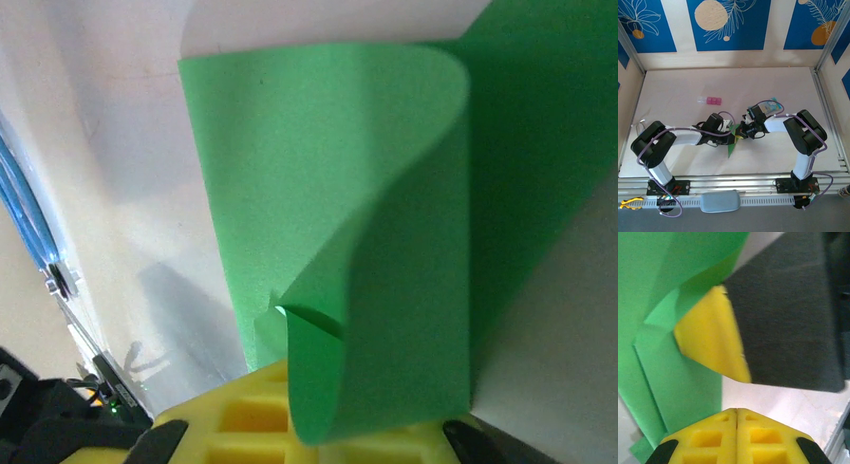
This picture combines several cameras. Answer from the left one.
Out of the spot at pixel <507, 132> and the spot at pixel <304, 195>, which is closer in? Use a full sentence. Looking at the spot at pixel <507, 132> and the spot at pixel <304, 195>, the camera sits closer to the spot at pixel <507, 132>.
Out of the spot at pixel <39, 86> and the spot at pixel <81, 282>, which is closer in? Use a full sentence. Looking at the spot at pixel <39, 86> and the spot at pixel <81, 282>, the camera sits closer to the spot at pixel <39, 86>.
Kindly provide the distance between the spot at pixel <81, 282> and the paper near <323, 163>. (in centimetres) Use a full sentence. The distance from the spot at pixel <81, 282> to the paper near <323, 163> is 35.7 cm.
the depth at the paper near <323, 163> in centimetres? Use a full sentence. The camera sees the paper near <323, 163> at a depth of 6.5 cm.
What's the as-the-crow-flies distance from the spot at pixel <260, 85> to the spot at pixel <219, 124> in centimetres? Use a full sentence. Measured point to point, the spot at pixel <260, 85> and the spot at pixel <219, 124> are 1.8 cm apart.
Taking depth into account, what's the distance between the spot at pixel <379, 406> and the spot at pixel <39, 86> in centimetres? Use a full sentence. The distance from the spot at pixel <379, 406> to the spot at pixel <39, 86> is 20.9 cm.
